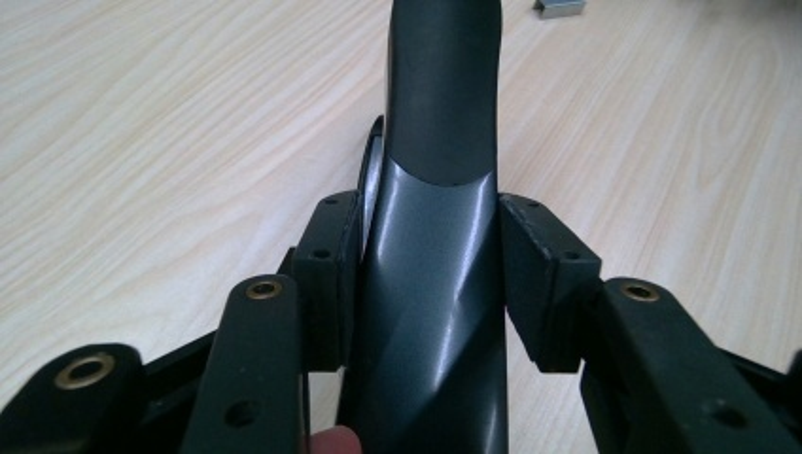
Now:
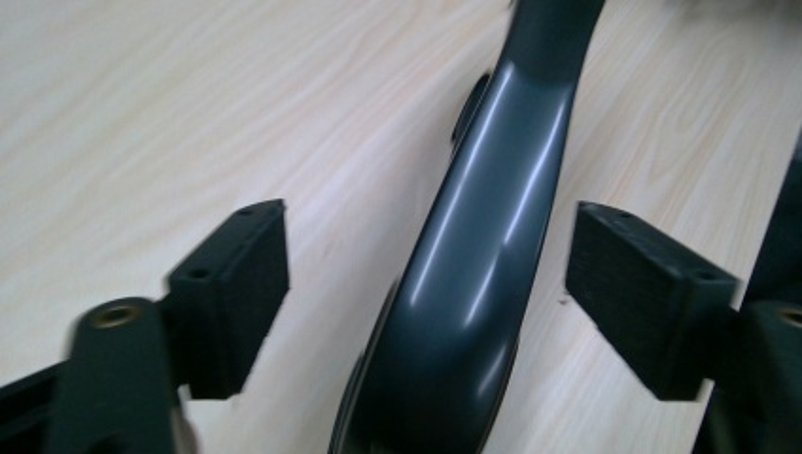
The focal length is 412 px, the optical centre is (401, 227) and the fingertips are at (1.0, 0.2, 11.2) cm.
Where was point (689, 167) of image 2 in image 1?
[737, 171]
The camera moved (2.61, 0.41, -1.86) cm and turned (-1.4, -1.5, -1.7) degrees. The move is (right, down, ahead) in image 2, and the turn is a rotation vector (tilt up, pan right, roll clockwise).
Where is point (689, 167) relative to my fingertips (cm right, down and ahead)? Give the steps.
In image 1: (737, 171)
Lens distortion: small
Corrected for the turn = (737, 171) rotated by (1.4, 1.5, 1.7) degrees = (758, 170)
Shift in x = 758 − 689 = 69 px
Pixels from centre = 758 − 401 = 357 px
Depth = (focal length × move right − pixels from centre × move ahead) / shift = (412 × 2.61 − 357 × (-1.86)) / 69 = (1075.32 − (-664.02)) / 69 = 1739.34 / 69 = 25.2 cm
Right of the camera ≈ 17.8 cm
Down from the camera ≈ -3.7 cm
From the fingertips = (right, down, depth) − fingertips = (17.8, -3.7, 25.2) − (1.0, 0.2, 11.2) = (16.8, -3.9, 14.0) cm
Is that point where the fingertips would close? no
